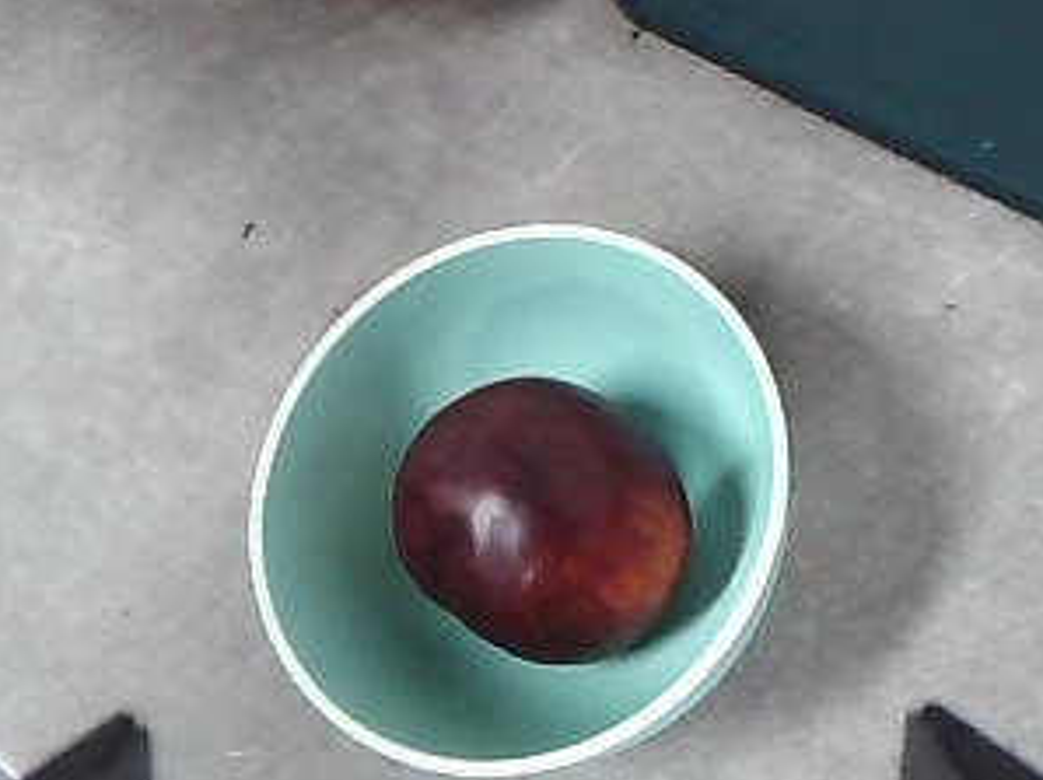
Set the gripper width for the plum seen at (537,508): how wide is it in meters?
0.063

